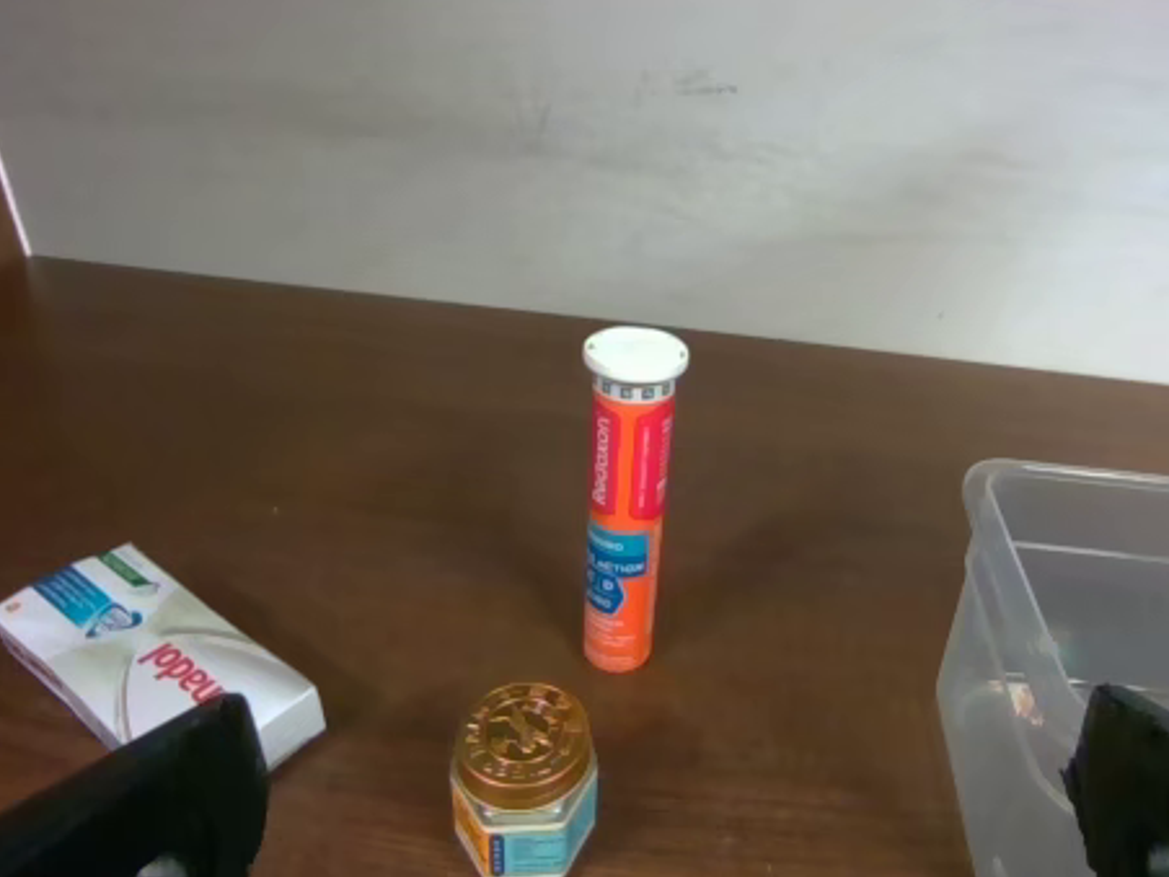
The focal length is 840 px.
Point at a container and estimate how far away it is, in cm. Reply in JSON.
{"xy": [632, 355], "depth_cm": 27.7}
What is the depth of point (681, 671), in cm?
33.8
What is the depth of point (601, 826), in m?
0.28
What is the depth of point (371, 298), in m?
0.64
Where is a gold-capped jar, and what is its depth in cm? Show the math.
Position in the image: (523, 759)
Edges: (453, 783), (596, 783)
Size in the image = 596 - 453 = 143 px
Physical size ≈ 4.1 cm
Distance from the camera = focal length * physical size / size in the image = 840 * 4.1 / 143 = 24.1 cm
